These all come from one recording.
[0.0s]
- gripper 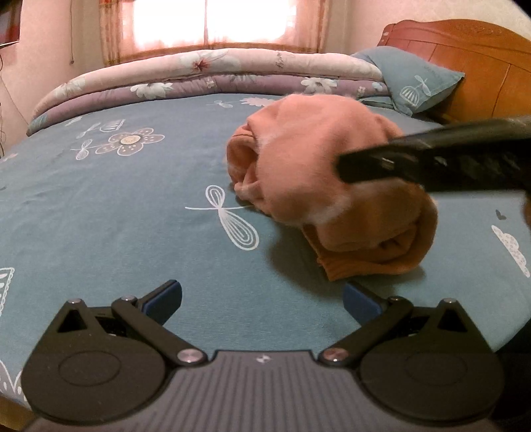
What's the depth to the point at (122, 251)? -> 253mm
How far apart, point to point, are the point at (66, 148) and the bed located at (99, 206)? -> 397mm
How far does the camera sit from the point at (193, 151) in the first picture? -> 455mm
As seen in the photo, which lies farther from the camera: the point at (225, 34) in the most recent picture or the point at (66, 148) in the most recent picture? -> The point at (225, 34) in the most recent picture
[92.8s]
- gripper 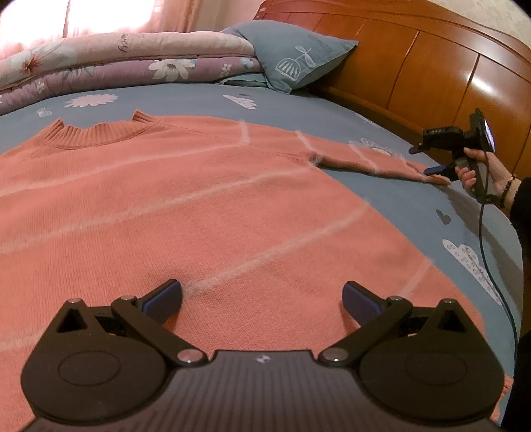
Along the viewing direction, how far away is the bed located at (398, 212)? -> 291mm
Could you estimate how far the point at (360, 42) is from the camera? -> 757mm
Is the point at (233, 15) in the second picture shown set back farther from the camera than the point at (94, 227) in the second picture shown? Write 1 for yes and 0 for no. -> 1
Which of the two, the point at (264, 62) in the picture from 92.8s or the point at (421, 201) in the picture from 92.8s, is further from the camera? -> The point at (264, 62) in the picture from 92.8s
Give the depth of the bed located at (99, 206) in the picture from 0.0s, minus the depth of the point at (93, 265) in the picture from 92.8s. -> 177mm
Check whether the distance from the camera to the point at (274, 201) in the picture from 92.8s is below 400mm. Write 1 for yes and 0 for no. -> 1
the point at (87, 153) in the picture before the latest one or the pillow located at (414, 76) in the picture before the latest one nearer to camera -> The point at (87, 153) in the picture before the latest one
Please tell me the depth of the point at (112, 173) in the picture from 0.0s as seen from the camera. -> 391mm
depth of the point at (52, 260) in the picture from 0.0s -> 228mm
